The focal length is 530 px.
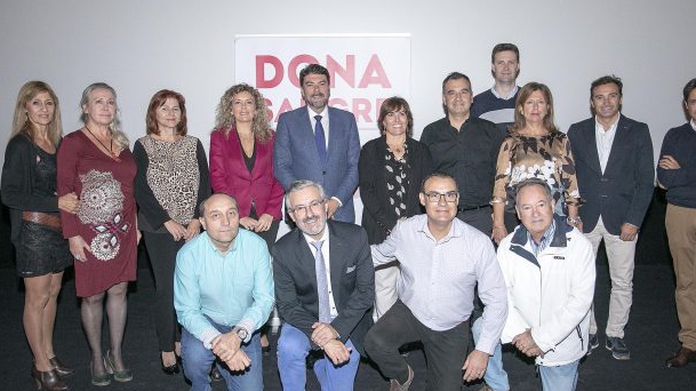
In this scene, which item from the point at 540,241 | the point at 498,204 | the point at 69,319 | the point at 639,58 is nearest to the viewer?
the point at 540,241

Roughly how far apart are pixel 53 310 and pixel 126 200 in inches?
29.8

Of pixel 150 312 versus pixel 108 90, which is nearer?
pixel 108 90

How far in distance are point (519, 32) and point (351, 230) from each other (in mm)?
3049

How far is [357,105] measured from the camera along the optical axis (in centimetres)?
489

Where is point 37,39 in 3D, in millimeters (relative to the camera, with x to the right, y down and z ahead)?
(-2837, -1424, 4907)

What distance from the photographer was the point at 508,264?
8.65 feet

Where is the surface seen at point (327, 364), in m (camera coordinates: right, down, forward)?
(-0.10, 0.86, 2.71)

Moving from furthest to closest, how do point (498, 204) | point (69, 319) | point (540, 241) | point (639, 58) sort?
1. point (639, 58)
2. point (69, 319)
3. point (498, 204)
4. point (540, 241)

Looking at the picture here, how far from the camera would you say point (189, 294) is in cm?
258

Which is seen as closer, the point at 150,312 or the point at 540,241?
the point at 540,241

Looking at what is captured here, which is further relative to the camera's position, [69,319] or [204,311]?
[69,319]

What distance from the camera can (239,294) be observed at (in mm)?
2656

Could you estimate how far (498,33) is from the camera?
4.78 metres

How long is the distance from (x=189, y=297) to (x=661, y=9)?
473cm

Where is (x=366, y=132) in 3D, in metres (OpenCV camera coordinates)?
(0.17, -0.59, 4.94)

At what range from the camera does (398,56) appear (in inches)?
189

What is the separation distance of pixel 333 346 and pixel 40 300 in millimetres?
1643

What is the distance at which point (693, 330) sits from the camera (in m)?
3.08

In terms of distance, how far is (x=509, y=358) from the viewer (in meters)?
3.26

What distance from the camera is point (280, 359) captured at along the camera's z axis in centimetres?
255

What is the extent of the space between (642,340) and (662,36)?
114 inches

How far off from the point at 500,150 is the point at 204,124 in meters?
2.96
